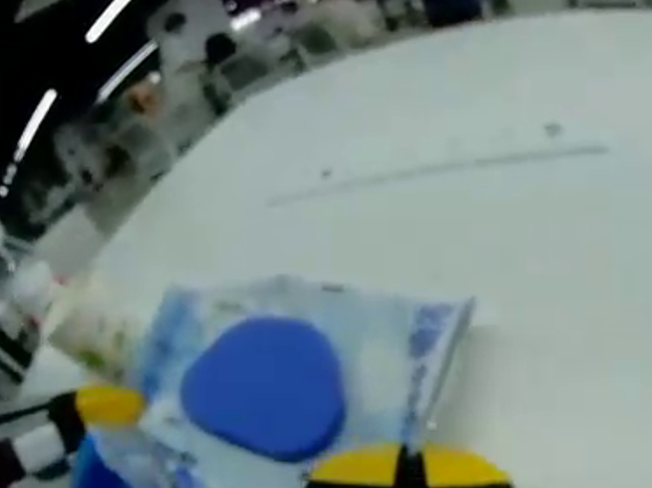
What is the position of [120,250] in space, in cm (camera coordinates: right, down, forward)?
(-33.1, 0.2, 53.5)

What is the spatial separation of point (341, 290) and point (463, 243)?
0.072 m

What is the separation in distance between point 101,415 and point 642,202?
33.5 cm

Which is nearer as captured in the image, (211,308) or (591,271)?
(591,271)

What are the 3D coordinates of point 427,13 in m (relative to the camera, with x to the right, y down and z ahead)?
(0.538, -1.434, 1.918)

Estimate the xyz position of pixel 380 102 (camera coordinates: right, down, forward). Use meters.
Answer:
(0.062, -0.177, 0.441)

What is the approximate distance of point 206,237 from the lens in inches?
14.67

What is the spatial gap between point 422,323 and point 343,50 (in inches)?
86.63

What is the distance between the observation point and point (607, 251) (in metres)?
0.145

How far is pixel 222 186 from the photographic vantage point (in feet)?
1.543

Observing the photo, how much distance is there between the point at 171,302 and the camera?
9.81 inches

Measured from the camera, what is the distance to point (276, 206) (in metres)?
0.343

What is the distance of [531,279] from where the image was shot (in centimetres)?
15.7

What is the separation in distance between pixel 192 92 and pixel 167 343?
127.06 inches

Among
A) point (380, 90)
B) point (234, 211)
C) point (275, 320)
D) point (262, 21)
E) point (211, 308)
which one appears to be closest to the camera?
point (275, 320)

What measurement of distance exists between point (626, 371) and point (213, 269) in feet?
0.983

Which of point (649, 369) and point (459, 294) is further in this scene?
point (459, 294)

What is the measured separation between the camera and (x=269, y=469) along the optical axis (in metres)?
0.138

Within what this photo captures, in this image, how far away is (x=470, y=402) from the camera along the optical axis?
13.0 centimetres

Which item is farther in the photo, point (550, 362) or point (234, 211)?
point (234, 211)

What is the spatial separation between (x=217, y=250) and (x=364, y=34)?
2.106 m

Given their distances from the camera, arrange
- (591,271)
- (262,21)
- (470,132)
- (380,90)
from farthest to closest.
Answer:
(262,21) > (380,90) > (470,132) > (591,271)

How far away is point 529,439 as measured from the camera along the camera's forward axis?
4.18 inches
